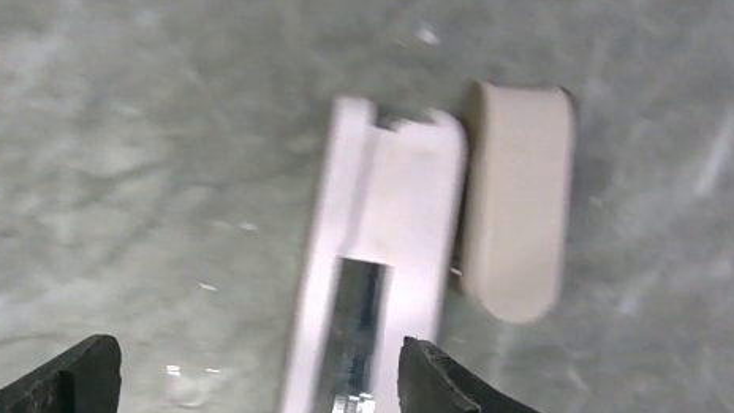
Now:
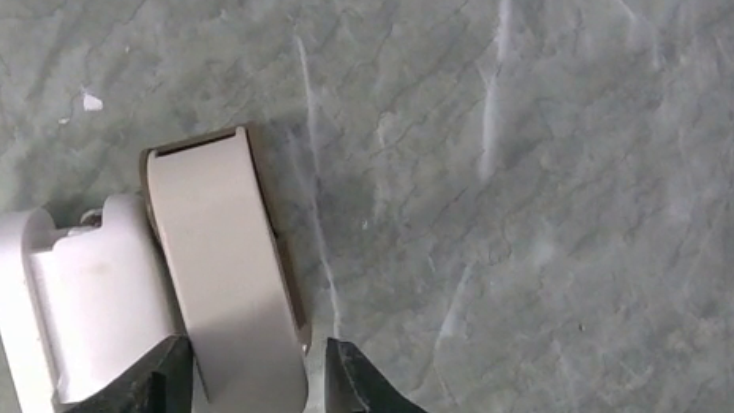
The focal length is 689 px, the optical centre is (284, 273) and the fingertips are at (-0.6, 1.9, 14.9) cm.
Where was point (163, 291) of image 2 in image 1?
[458, 188]
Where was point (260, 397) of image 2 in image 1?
[520, 293]
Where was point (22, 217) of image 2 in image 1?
[364, 102]
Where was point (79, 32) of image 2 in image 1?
out of view
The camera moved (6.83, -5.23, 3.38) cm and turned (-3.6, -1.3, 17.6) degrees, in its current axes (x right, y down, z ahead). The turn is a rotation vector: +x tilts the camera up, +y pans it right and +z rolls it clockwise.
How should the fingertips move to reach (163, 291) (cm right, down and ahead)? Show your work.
Match in image 1: (458, 188)
Lens distortion: small
Corrected for the turn = (458, 188) rotated by (3.6, 1.3, -17.6) degrees = (435, 92)
Disparity in x = 435 - 163 = 272 px
Pixels from centre = 435 - 284 = 151 px
Depth = (focal length * move right - pixels from centre * move ahead) / disparity = (689 * 6.83 - 151 * 3.38) / 272 = (4705.87 - 510.38) / 272 = 4195.49 / 272 = 15.4 cm
Right of the camera = (x - centre x) * depth / focal length = (163 - 284) * 15.4 / 689 = -2.7 cm
Down from the camera = (y - centre y) * depth / focal length = (291 - 273) * 15.4 / 689 = 0.4 cm
Offset = (right, down, depth) - fingertips = (-2.7, 0.4, 15.4) - (-0.6, 1.9, 14.9) = (-2.1, -1.5, 0.5) cm
Would the fingertips close on that exact spot? maybe
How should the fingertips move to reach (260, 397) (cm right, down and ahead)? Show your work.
Match in image 1: (520, 293)
Lens distortion: small
Corrected for the turn = (520, 293) rotated by (3.6, 1.3, -17.6) degrees = (527, 175)
Disparity in x = 527 - 260 = 267 px
Pixels from centre = 527 - 284 = 243 px
Depth = (focal length * move right - pixels from centre * move ahead) / disparity = (689 * 6.83 - 243 * 3.38) / 267 = (4705.87 - 821.34) / 267 = 3884.53 / 267 = 14.5 cm
Right of the camera = (x - centre x) * depth / focal length = (260 - 284) * 14.5 / 689 = -0.5 cm
Down from the camera = (y - centre y) * depth / focal length = (397 - 273) * 14.5 / 689 = 2.6 cm
Offset = (right, down, depth) - fingertips = (-0.5, 2.6, 14.5) - (-0.6, 1.9, 14.9) = (0.1, 0.7, -0.4) cm
Would the fingertips close on that exact spot? yes
